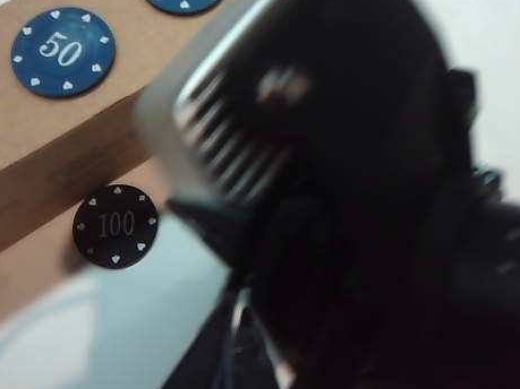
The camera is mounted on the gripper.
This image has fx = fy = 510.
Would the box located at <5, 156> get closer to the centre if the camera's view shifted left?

yes

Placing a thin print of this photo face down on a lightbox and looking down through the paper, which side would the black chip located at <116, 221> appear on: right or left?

right

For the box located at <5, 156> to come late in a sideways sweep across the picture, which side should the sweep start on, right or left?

right

